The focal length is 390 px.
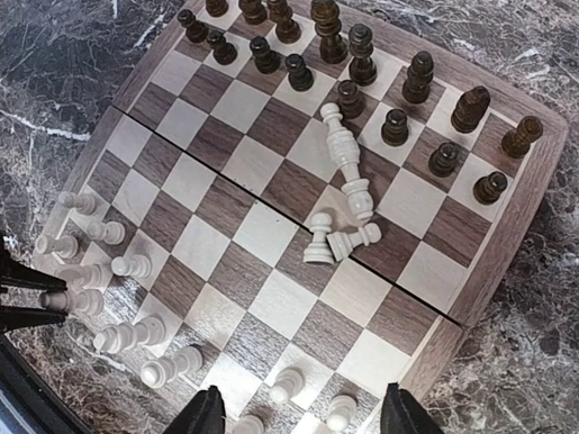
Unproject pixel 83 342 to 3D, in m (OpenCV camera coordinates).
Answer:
(-0.165, 0.100, 0.269)

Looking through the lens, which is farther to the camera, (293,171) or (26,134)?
(26,134)

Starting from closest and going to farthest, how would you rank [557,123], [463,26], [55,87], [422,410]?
1. [422,410]
2. [557,123]
3. [463,26]
4. [55,87]

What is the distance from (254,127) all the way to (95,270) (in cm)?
14.6

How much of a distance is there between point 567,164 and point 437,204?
108 millimetres

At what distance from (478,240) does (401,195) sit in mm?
50

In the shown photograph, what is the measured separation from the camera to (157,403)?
24.8cm

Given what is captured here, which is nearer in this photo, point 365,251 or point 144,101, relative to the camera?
point 365,251

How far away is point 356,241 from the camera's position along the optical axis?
201mm

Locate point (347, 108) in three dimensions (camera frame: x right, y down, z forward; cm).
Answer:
(3.3, -6.2, 21.3)

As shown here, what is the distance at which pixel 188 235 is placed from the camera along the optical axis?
23.3 centimetres

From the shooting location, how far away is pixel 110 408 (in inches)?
10.08

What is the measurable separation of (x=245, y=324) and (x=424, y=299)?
0.102 m

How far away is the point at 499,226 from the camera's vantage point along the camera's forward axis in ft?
0.636

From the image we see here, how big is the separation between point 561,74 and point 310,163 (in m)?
0.199

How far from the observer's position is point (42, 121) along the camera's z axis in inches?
12.41

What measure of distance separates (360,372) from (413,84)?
16.3 centimetres

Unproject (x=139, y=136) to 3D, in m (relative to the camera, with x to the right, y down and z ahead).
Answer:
(-0.105, -0.056, 0.252)

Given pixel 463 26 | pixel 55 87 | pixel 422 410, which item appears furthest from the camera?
pixel 55 87

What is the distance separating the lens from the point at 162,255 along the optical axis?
0.235 meters

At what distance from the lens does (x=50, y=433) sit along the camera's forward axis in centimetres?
26.6

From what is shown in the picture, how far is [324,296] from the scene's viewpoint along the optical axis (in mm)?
210

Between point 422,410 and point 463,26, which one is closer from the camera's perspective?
point 422,410
